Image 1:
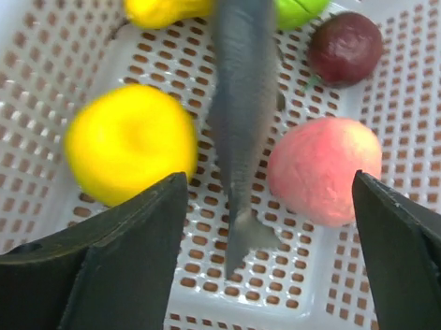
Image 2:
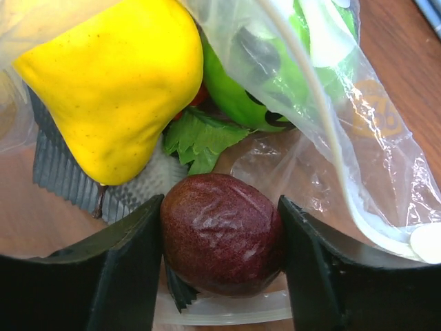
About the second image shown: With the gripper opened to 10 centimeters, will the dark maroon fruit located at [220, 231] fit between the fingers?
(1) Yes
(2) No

1

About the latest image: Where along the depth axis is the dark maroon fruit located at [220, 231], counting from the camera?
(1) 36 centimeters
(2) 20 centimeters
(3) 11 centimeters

3

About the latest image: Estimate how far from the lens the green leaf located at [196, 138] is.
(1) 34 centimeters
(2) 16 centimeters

2

